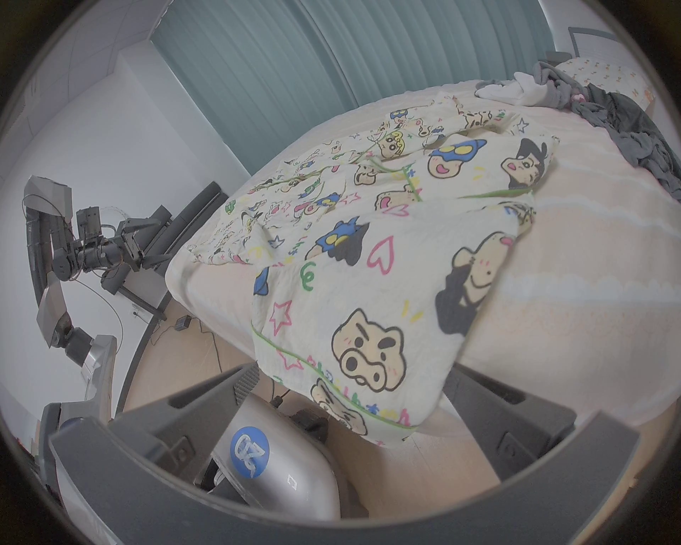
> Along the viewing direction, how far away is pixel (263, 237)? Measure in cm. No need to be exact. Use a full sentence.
The estimated depth of pixel (263, 237) from the camera is 18 cm.
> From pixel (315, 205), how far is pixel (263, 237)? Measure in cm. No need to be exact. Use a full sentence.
The real-world distance between pixel (315, 205) and pixel (263, 237) is approximately 7 cm.
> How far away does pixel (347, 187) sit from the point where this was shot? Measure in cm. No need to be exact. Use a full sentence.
From the viewpoint of this photo, pixel (347, 187) is 21 cm away.
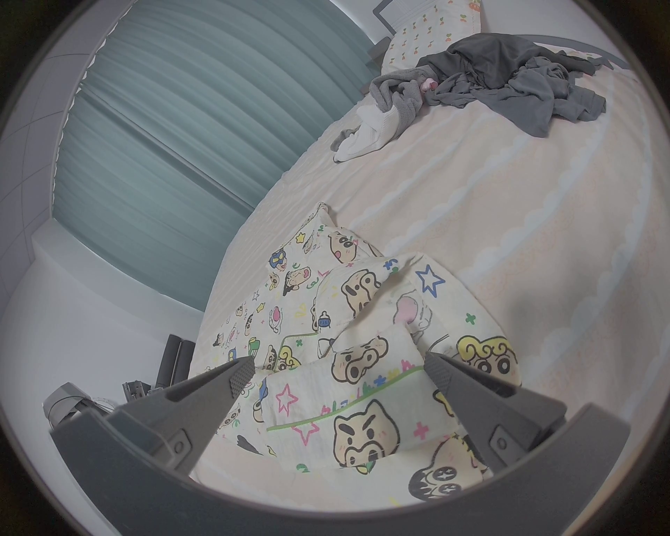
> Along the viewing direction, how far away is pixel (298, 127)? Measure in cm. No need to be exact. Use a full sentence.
The estimated depth of pixel (298, 127) from the camera is 113 cm.
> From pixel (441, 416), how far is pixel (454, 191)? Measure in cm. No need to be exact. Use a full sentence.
The real-world distance between pixel (441, 416) and pixel (454, 191) is approximately 20 cm.
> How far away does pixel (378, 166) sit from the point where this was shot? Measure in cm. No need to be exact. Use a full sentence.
From the viewpoint of this photo, pixel (378, 166) is 28 cm away.
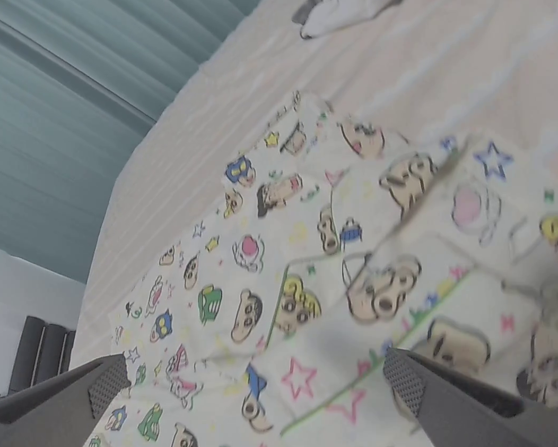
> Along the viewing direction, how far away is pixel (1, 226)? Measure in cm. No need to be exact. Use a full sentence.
The estimated depth of pixel (1, 226) from the camera is 145 cm.
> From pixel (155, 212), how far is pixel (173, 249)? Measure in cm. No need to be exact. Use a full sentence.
The real-world distance between pixel (155, 212) and pixel (173, 249) is approximately 22 cm.
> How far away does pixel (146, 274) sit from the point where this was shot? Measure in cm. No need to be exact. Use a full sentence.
From the viewpoint of this photo, pixel (146, 274) is 45 cm away.
